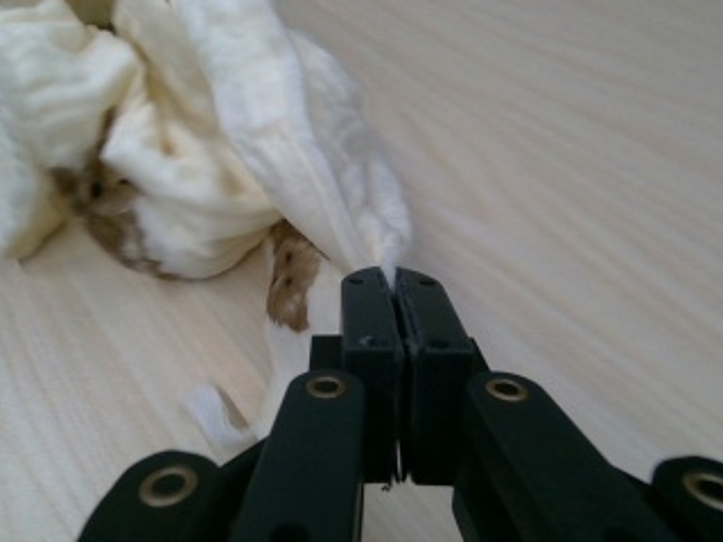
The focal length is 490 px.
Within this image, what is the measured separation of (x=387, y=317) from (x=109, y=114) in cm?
10.4

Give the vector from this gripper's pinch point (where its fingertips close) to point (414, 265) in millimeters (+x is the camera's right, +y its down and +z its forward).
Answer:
(15, -8, 60)

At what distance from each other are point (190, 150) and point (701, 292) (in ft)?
0.559

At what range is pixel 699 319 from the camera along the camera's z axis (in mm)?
165

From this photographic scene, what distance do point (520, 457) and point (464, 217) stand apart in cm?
13.7

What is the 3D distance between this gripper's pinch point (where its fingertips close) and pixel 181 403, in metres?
0.072

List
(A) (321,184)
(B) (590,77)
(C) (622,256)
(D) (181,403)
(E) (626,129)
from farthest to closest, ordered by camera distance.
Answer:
(B) (590,77), (E) (626,129), (C) (622,256), (D) (181,403), (A) (321,184)

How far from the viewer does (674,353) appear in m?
0.157

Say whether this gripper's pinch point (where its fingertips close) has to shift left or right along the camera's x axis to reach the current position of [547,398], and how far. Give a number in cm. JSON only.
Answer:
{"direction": "right", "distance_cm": 2.2}

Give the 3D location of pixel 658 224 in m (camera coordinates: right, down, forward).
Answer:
(0.110, -0.017, 0.187)

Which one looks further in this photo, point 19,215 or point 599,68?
point 599,68

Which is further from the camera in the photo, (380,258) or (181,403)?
(181,403)

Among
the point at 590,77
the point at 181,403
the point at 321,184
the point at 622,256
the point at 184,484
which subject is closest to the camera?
the point at 184,484

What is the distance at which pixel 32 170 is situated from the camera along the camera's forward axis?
0.480 ft

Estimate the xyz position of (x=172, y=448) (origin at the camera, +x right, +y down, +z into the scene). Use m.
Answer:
(-0.053, 0.050, 0.135)

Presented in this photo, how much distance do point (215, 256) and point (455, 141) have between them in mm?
114

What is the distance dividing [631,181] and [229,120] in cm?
16.4

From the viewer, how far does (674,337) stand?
160 mm

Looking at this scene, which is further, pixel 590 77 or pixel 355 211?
pixel 590 77

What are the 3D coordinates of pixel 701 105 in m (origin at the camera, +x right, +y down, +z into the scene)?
(0.154, -0.075, 0.228)

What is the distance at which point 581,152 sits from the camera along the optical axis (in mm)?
208

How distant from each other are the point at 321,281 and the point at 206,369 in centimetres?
5.4

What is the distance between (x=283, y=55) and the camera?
0.371 feet

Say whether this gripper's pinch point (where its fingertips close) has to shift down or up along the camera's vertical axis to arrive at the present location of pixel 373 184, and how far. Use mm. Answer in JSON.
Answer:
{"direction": "up", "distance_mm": 28}

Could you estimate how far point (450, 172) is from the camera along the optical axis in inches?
7.85

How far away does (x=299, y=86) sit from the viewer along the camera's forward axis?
0.110m

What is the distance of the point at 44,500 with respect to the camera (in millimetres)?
127
